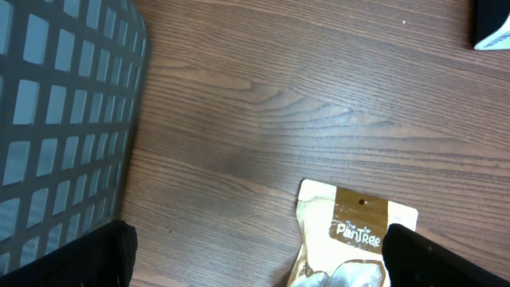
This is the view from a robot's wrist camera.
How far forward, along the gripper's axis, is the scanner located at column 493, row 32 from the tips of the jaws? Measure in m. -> 0.231
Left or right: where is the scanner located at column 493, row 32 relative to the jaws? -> right
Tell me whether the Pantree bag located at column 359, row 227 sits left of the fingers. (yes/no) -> no
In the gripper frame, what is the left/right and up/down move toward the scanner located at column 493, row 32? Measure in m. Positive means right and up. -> [0.255, 0.059]
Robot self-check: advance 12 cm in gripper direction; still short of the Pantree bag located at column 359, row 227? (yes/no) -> yes
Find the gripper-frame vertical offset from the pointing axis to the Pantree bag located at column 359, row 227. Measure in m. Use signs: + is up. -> -0.151
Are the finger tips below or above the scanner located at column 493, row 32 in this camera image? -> below
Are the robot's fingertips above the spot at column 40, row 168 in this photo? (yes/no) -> no
